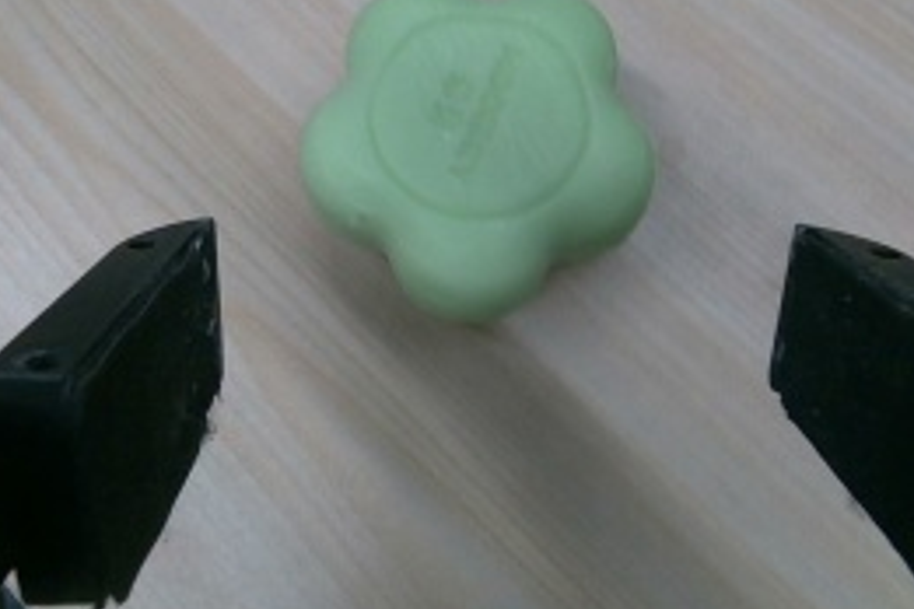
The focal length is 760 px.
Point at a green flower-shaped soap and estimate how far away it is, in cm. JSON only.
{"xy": [478, 162], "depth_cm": 13.2}
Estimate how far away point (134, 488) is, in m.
0.072
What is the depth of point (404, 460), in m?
0.156
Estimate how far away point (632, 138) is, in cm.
13.6
